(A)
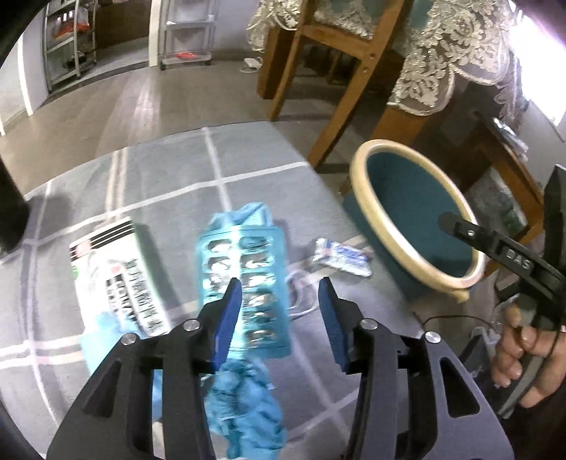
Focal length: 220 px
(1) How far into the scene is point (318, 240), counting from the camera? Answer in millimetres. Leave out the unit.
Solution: 199
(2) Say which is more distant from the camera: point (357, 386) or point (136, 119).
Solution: point (136, 119)
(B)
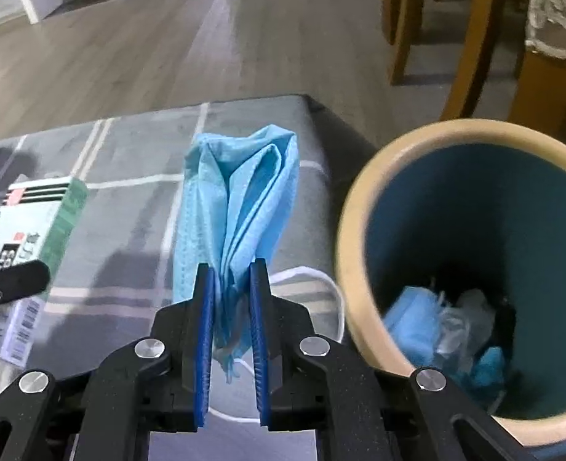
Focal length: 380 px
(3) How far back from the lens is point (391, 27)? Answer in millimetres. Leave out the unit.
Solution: 876
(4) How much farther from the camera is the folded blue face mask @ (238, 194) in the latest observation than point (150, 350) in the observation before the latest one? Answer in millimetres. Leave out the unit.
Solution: 66
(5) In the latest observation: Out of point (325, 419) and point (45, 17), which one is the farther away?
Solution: point (45, 17)
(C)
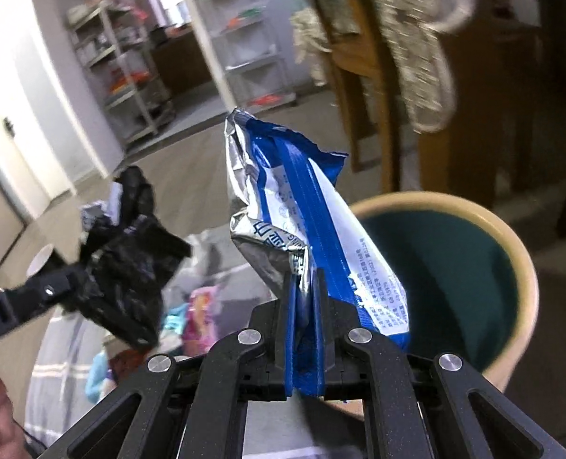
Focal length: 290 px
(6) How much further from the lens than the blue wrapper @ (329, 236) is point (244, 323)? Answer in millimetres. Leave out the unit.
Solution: 189
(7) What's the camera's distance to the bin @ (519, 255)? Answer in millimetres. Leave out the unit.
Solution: 213
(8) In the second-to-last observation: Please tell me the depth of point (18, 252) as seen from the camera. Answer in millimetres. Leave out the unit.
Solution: 188
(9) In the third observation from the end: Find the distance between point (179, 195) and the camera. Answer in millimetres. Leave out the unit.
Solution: 204
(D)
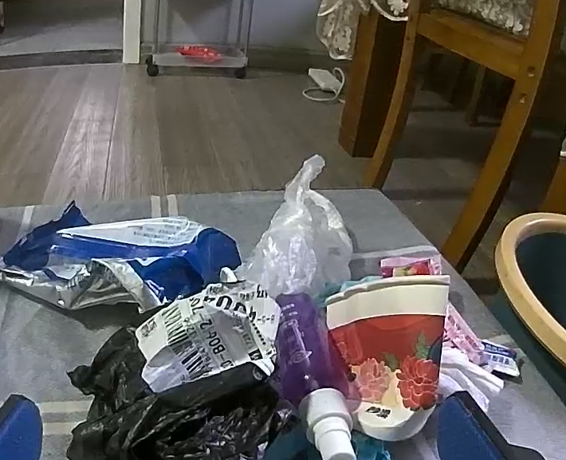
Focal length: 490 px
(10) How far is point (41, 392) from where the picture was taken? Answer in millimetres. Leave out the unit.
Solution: 244
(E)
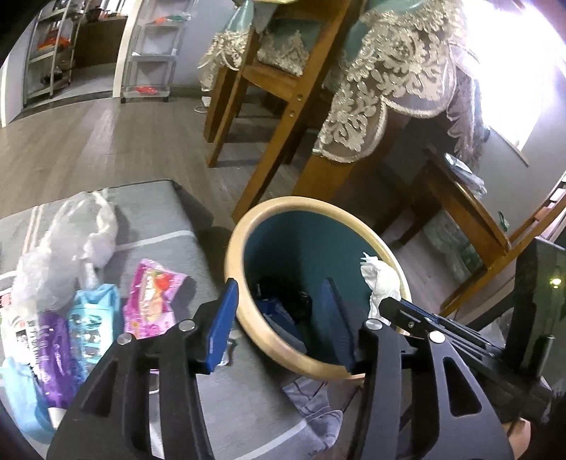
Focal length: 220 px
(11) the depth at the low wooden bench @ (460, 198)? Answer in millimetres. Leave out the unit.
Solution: 417
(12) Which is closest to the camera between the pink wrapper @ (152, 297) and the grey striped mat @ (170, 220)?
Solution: pink wrapper
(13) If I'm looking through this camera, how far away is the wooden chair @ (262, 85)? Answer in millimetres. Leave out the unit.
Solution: 450
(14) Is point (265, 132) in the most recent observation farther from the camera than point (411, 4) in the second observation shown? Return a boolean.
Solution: true
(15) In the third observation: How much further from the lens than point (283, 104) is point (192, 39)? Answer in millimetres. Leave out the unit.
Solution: 1247
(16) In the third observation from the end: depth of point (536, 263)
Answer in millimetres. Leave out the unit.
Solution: 420
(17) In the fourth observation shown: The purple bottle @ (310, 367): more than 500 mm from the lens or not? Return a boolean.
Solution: false
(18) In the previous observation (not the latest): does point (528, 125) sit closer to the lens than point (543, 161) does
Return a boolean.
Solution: true
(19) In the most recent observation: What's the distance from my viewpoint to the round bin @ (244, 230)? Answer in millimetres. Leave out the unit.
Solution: 240
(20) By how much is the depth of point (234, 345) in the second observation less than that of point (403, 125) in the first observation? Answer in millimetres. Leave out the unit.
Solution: 226
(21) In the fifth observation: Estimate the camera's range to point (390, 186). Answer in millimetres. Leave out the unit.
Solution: 1346
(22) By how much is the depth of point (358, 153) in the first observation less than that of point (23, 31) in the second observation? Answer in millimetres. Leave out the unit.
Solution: 1207
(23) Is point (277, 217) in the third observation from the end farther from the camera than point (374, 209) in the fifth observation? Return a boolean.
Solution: false
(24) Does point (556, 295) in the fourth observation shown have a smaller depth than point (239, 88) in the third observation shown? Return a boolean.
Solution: true
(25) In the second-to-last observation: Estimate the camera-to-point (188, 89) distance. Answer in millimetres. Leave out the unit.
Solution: 1476
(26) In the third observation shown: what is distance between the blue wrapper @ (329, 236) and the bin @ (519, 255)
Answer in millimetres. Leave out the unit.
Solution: 223
